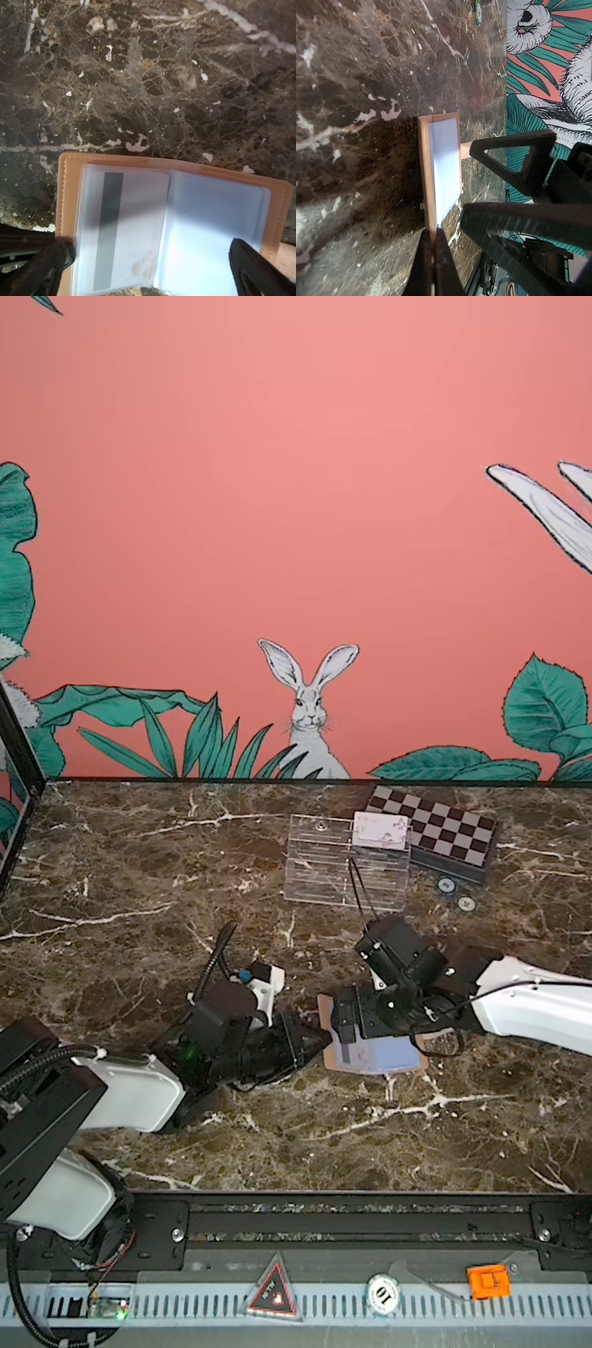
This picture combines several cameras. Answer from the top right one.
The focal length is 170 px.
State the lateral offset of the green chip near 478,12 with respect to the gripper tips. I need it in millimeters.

About 86 mm right.

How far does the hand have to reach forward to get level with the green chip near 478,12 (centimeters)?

Roughly 29.3 cm.

